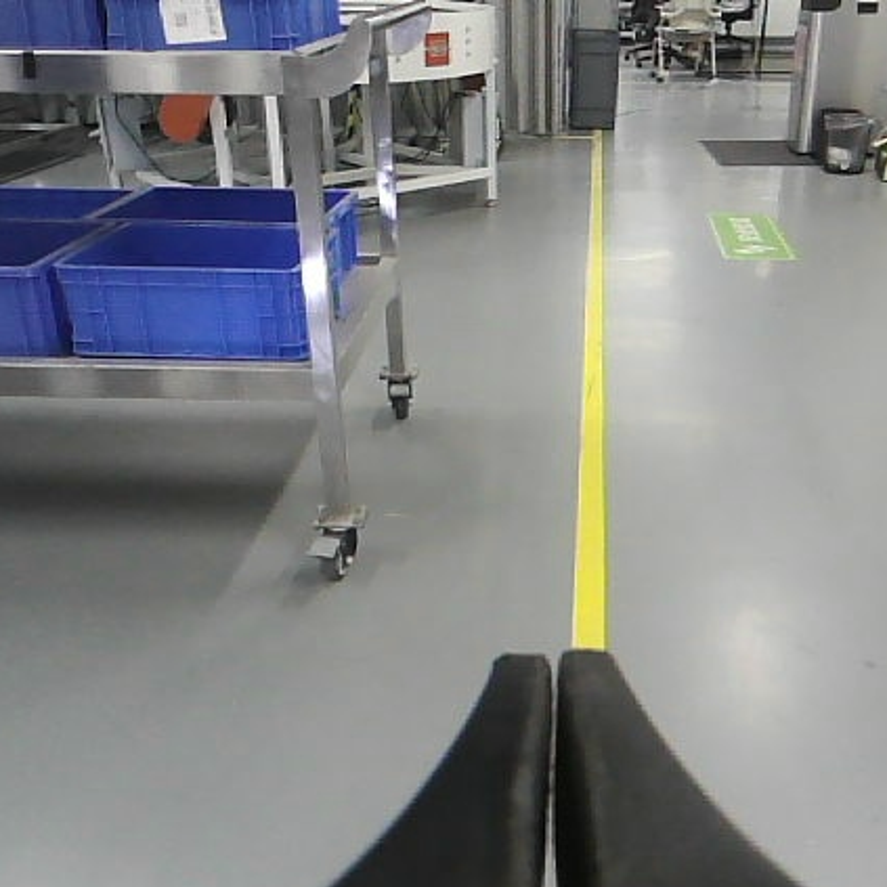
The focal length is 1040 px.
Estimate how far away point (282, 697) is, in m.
1.576
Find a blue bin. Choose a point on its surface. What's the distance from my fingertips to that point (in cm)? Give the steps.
Where the fingertips would meet: at (549, 729), depth ~ 12.0 cm
Blue bin: at (208, 292), depth ~ 175.9 cm
Ahead = object depth - fingertip depth = 175.9 - 12.0 = 163.9 cm
Right of the fingertips ~ -57.4 cm
Down from the fingertips ~ -33.2 cm
Total distance = sqrt(ahead**2 + right**2 + down**2) = sqrt(163.9**2 + (-57.4)**2 + (-33.2)**2) = 176.8 cm
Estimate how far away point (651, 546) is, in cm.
200.4
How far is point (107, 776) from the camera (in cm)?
142.5
